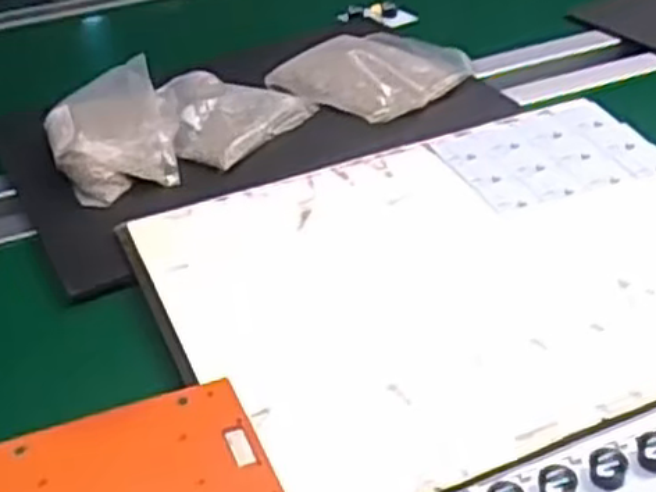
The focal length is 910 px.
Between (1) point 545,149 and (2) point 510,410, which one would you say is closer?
(2) point 510,410

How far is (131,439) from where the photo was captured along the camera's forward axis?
54.0 centimetres

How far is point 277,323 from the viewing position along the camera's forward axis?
695mm

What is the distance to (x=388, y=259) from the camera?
74.6cm

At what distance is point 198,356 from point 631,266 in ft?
1.107

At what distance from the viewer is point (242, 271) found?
0.737 metres

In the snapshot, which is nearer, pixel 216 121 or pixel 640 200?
pixel 640 200

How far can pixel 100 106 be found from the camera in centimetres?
88.1

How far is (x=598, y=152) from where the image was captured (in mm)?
838

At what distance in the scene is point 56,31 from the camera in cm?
134.5

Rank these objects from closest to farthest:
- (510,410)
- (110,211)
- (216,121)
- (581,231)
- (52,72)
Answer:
(510,410)
(581,231)
(110,211)
(216,121)
(52,72)

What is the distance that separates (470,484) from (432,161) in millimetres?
360

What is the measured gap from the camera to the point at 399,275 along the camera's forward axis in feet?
2.405

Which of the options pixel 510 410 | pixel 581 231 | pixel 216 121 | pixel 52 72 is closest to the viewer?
pixel 510 410

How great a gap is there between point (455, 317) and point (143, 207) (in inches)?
12.46

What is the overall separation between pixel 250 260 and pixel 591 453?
0.320 m

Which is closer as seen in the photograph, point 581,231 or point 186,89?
point 581,231

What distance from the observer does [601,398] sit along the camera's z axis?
23.80 inches

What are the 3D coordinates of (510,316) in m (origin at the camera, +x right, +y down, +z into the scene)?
(0.136, 0.052, 0.678)

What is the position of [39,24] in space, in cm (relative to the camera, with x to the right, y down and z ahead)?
(-41.5, -32.0, 133.4)

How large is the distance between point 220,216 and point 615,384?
36.0 centimetres

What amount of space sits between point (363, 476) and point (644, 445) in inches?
6.79

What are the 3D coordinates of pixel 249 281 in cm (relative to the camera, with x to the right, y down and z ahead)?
(-6.2, 2.8, 72.9)
